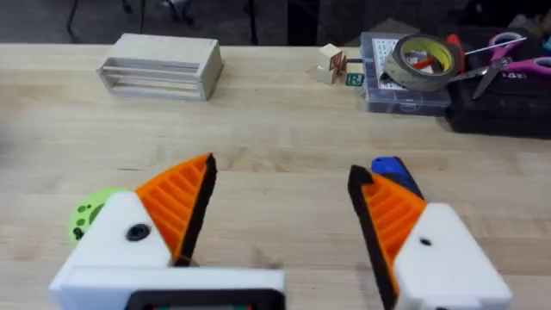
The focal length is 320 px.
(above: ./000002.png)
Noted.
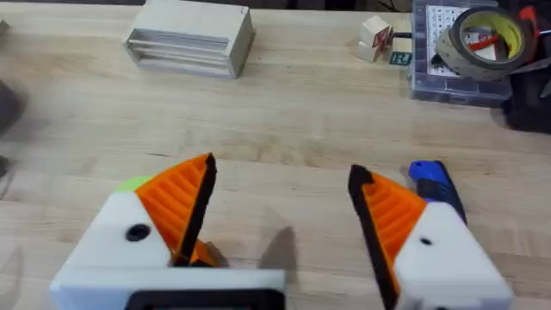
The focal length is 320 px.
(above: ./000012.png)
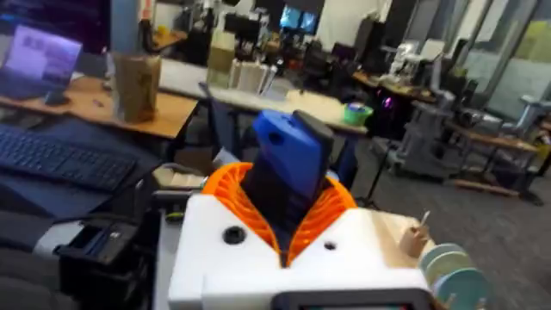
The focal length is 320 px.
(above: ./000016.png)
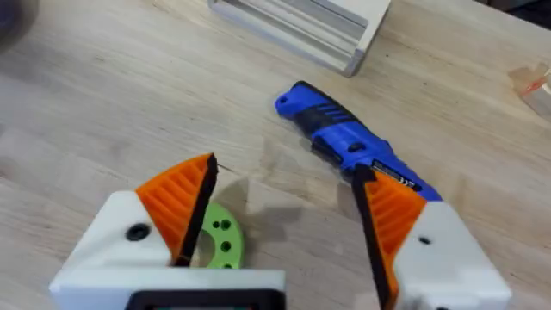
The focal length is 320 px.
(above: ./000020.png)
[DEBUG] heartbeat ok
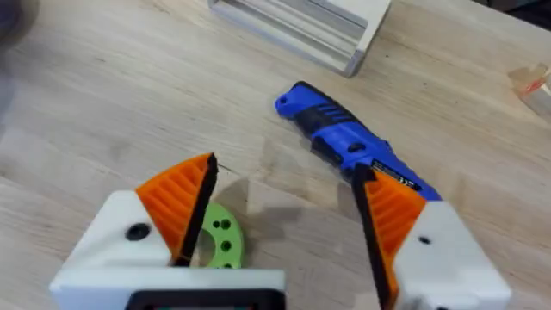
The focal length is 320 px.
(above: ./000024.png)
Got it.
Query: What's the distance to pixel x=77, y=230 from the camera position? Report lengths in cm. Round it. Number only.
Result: 29
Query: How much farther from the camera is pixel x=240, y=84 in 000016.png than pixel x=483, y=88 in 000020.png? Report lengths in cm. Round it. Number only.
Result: 212
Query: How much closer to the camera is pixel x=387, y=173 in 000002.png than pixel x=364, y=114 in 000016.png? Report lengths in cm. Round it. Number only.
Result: 176
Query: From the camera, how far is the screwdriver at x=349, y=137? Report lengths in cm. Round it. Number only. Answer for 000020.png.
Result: 29
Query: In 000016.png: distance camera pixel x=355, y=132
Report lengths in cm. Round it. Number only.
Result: 218
